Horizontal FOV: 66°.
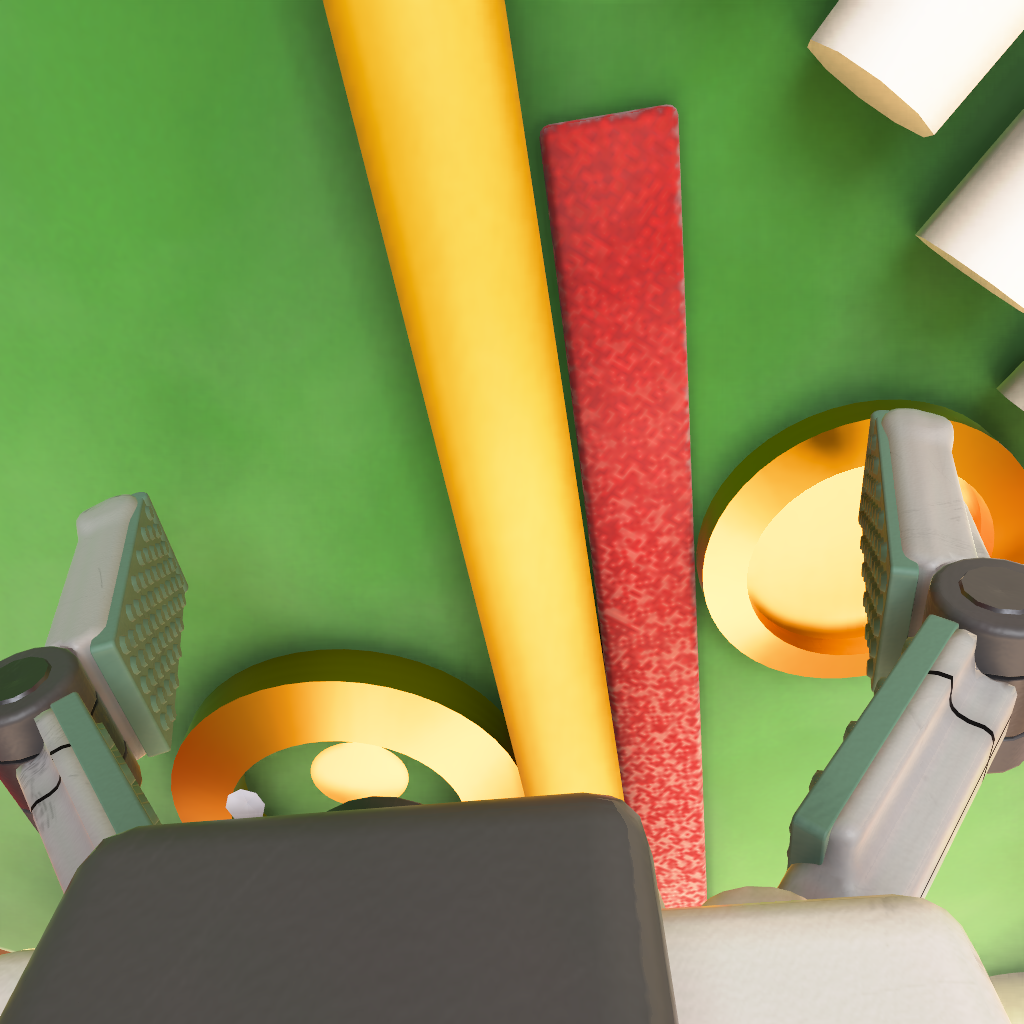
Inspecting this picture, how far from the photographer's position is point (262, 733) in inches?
8.27

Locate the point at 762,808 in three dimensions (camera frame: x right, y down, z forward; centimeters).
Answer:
(7.9, 9.3, 24.8)

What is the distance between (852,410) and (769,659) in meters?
0.068

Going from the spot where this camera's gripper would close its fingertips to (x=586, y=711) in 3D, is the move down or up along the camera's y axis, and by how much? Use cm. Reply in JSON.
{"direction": "down", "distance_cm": 5.0}

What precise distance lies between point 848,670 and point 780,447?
70mm

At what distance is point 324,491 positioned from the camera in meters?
0.186

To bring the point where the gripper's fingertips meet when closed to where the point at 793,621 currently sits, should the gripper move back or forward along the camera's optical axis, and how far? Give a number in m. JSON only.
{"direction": "forward", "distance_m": 0.043}

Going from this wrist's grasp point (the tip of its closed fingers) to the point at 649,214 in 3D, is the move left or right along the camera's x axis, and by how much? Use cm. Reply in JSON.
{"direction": "right", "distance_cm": 2.7}

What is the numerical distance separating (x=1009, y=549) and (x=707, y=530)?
0.228 feet

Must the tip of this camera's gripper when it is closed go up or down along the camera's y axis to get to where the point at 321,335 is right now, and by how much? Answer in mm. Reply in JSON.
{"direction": "up", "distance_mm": 35}

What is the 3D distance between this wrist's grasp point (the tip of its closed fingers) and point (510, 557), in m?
0.012

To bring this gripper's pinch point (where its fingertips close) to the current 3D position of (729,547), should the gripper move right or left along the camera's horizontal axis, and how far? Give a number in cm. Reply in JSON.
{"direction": "right", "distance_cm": 5.2}

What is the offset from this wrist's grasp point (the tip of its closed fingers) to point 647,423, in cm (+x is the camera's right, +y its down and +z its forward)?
(3.1, -1.8, 1.3)

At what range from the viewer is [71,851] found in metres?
0.094

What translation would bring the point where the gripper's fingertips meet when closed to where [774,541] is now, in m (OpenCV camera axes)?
(0.064, 0.009, 0.030)

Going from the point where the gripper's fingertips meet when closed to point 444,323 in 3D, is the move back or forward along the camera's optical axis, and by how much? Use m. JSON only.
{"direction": "back", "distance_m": 0.022}

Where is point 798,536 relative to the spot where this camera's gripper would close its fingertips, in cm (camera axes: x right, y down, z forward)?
(7.0, 0.8, 2.9)

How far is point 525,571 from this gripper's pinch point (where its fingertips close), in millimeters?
16

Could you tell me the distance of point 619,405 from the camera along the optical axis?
0.169 m

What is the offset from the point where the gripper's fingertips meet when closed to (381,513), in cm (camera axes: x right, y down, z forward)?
(-3.0, 0.2, 3.1)
